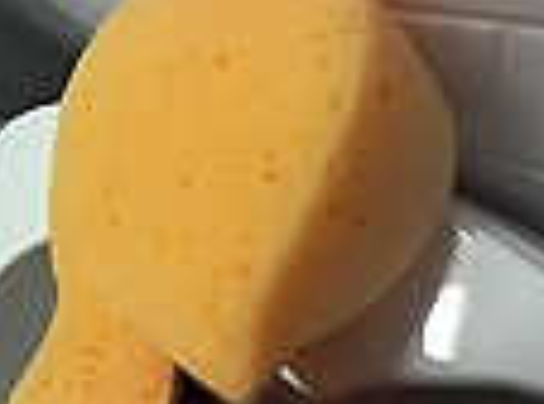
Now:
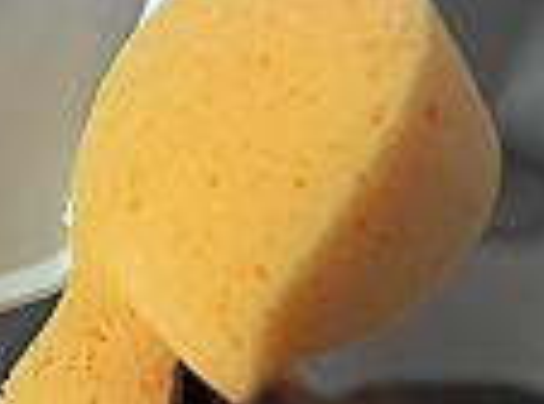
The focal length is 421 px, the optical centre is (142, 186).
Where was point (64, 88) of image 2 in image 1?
out of view
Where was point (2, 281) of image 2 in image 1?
out of view
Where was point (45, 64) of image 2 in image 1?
out of view
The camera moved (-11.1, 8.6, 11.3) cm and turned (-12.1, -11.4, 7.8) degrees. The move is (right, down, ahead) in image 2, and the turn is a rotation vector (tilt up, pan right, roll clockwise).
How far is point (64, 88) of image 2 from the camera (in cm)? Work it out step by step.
Match in image 1: out of view, so can't triangulate
Depth ≈ 23.5 cm
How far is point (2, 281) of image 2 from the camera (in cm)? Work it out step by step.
Match in image 1: out of view, so can't triangulate
Depth ≈ 24.7 cm
